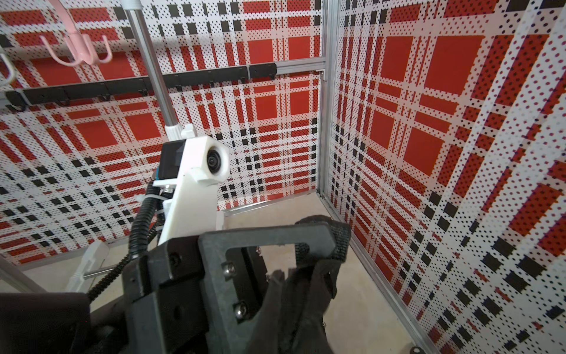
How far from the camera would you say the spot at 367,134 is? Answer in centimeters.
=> 53.8
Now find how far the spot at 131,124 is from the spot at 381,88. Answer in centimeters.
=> 67.1
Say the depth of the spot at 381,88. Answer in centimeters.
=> 45.6
